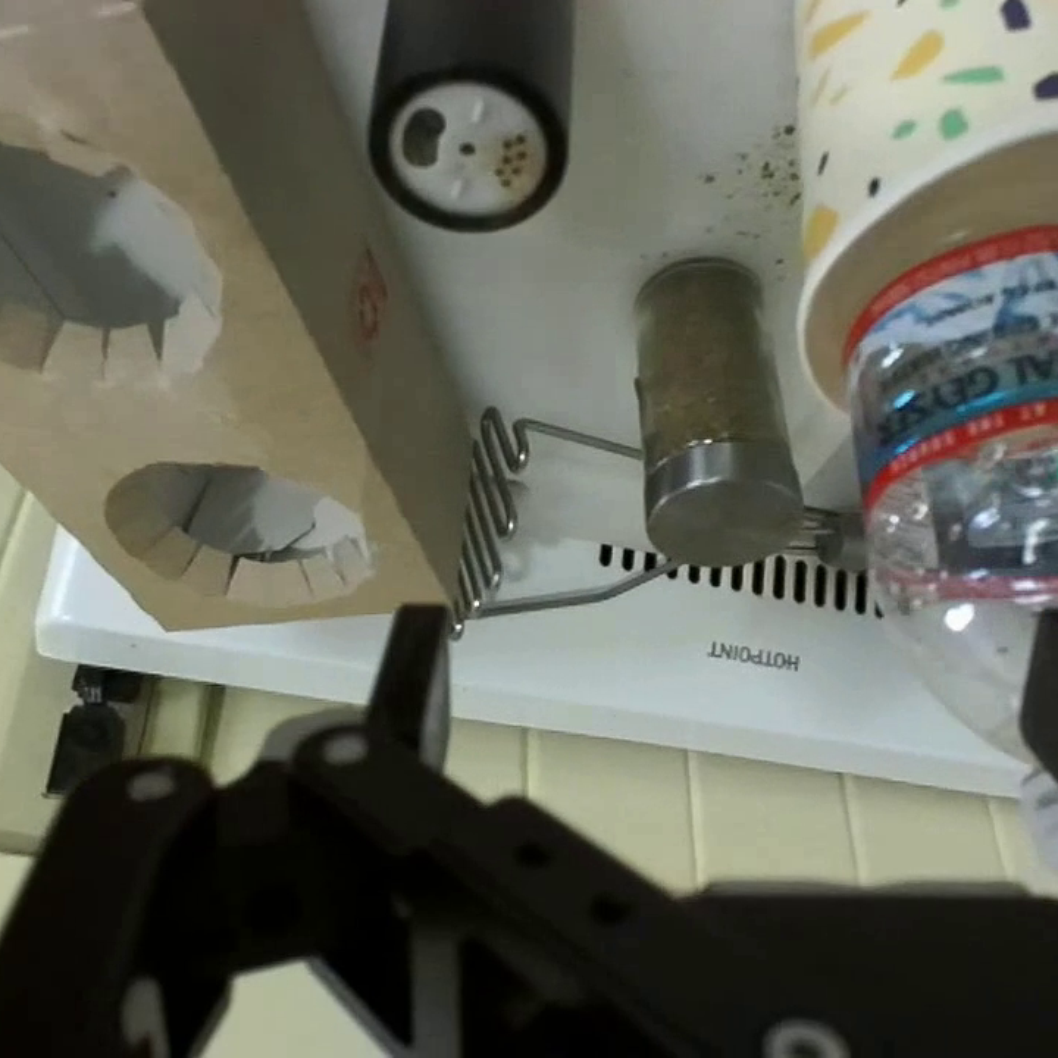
The steel-lidded spice jar at (711,396) and the bottle at (1052,396) are 14.5 cm apart.
The steel-lidded spice jar is roughly 4.0 cm across.
Along the camera's viewing axis, the black-sided shaker is 20.2 cm out.
